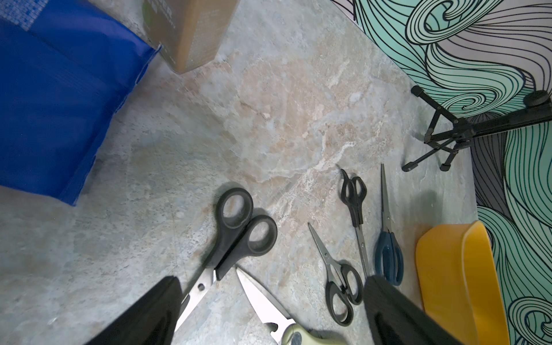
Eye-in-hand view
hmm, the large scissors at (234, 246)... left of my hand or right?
left
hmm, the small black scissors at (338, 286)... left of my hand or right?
right
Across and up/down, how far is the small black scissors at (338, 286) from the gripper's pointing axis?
right: 7.7 cm / down: 12.3 cm
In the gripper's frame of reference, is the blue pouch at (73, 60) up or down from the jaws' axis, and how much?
up: 9.3 cm
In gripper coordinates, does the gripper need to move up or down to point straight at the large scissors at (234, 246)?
down
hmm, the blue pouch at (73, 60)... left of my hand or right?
left
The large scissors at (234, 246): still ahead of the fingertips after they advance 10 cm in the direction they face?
no
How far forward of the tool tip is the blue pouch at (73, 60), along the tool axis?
6.4 cm
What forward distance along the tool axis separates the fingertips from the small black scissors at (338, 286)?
8.5 cm
